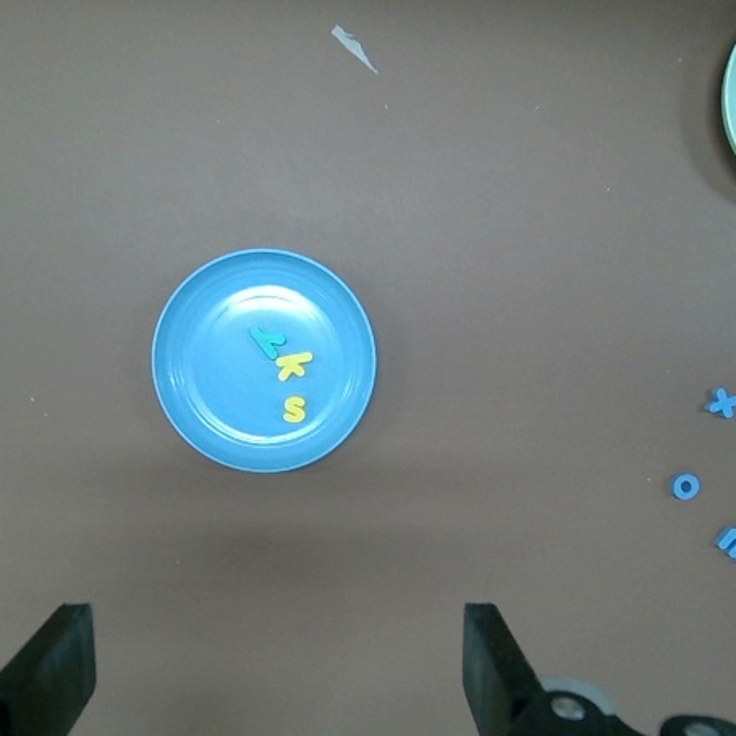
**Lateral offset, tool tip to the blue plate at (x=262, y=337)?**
My estimate is 4.2 cm left.

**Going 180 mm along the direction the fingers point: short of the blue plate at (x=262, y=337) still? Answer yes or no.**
Yes

